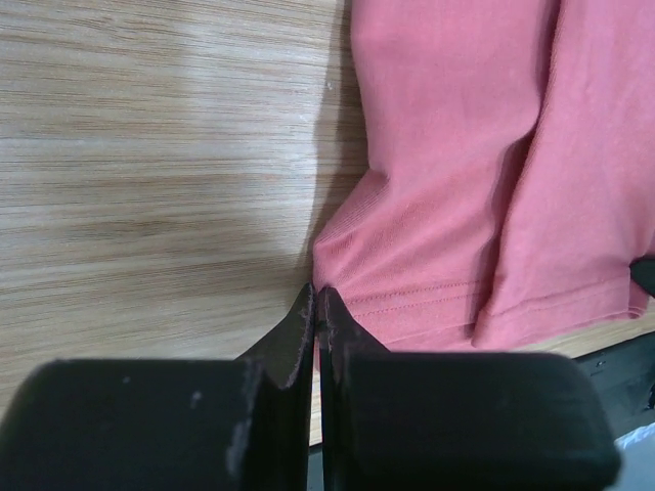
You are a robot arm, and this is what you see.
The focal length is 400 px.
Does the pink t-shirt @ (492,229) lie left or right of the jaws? Right
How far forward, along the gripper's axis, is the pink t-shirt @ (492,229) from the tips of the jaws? 3.8 centimetres
